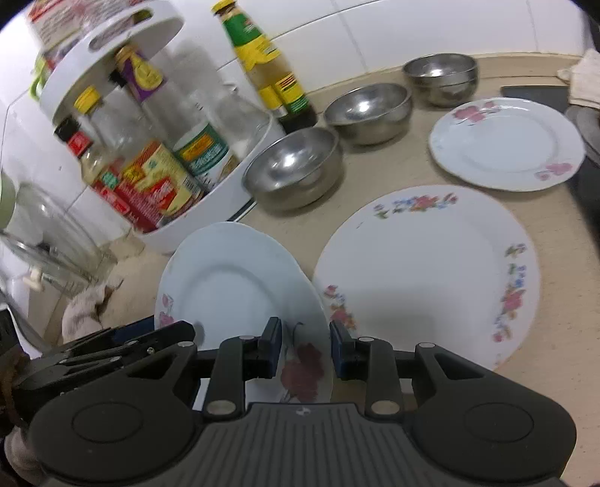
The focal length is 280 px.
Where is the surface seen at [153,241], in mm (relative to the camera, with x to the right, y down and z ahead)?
(-211, -26, 357)

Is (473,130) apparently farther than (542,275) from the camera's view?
Yes

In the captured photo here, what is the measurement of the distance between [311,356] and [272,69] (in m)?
0.405

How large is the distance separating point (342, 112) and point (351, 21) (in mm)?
186

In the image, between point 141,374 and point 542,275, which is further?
point 542,275

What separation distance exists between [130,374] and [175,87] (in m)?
0.324

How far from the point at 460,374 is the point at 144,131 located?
35.3 cm

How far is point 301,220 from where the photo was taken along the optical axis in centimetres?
30.1

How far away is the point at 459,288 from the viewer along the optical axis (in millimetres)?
169

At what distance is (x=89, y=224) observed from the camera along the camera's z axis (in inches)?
18.09

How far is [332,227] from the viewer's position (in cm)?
27.3

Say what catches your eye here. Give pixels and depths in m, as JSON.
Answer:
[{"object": "smaller flowered plate", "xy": [506, 142], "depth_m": 0.212}, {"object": "large white floral plate", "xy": [428, 277], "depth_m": 0.185}, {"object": "crumpled cloth", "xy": [86, 307], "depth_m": 0.389}, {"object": "rack", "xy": [168, 228], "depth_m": 0.328}]

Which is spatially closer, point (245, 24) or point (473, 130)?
point (473, 130)

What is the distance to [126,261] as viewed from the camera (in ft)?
1.631

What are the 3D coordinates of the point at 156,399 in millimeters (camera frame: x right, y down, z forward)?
(-35, 33, 54)

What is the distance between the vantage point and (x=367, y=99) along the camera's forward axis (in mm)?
327

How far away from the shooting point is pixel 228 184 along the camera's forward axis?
12.64 inches

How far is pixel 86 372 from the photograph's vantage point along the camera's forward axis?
0.109m
